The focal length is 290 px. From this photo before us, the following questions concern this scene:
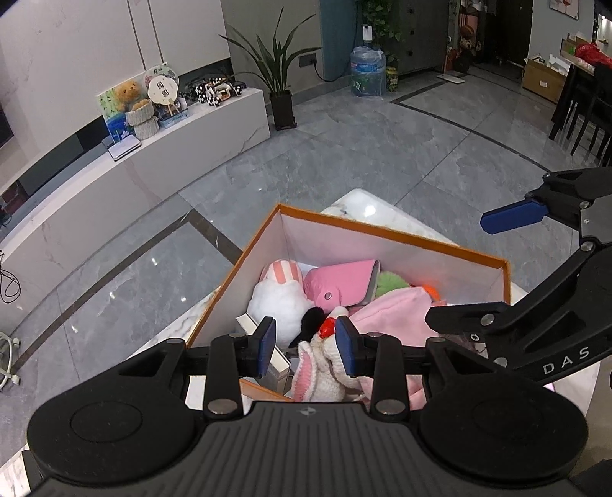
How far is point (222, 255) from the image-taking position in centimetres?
98.8

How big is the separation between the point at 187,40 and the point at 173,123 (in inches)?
18.99

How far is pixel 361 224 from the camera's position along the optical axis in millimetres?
318

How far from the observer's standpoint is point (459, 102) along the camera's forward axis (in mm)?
1852

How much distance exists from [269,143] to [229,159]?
0.24 m

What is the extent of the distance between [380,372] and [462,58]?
4238 mm

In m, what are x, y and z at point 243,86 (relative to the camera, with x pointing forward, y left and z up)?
(1.340, 0.335, 0.874)

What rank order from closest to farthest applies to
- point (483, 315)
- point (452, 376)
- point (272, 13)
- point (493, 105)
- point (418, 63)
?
point (452, 376), point (483, 315), point (272, 13), point (493, 105), point (418, 63)

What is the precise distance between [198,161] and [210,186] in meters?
0.15

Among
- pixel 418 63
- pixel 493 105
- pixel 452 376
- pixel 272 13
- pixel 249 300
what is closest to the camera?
pixel 452 376

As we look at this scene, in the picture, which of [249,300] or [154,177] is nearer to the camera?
[249,300]

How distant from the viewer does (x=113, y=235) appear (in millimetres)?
1121

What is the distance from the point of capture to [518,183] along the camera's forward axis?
114.2 centimetres

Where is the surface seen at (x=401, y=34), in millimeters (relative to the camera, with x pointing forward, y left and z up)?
(1698, -753, 1705)

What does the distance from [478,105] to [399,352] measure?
101.17 inches

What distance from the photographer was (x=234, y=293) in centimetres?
29.2

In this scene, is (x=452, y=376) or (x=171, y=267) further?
(x=171, y=267)

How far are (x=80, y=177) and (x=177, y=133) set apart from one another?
1.701ft

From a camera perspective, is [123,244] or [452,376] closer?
[452,376]

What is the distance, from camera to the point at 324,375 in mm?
256

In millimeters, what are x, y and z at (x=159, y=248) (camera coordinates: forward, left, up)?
(1043, 588, 2)

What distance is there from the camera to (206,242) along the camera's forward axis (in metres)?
1.04

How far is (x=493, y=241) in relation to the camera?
92.4 cm
